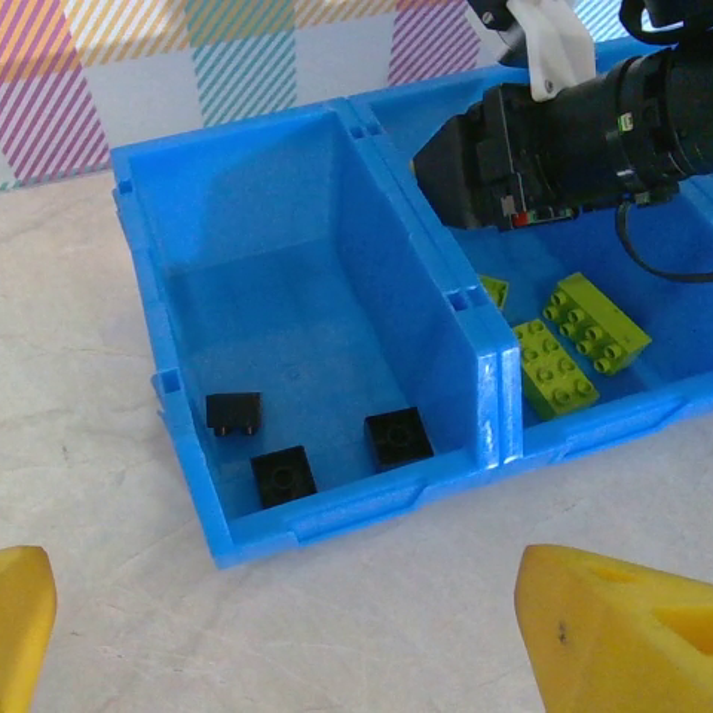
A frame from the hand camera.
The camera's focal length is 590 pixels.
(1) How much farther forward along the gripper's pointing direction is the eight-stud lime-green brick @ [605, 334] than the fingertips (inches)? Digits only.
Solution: 10.4
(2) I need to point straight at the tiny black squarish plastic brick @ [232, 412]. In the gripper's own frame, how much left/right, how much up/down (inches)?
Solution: left 1.1, down 4.2
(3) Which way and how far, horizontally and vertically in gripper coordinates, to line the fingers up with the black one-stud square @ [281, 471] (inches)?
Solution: right 0.1, down 5.1
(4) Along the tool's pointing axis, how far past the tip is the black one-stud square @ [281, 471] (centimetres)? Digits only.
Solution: 20.2
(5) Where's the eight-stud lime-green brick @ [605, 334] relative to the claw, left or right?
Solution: right
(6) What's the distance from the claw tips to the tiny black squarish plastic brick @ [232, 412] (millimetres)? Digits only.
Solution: 254
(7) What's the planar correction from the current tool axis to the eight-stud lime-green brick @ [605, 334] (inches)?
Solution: right 8.1, down 2.9
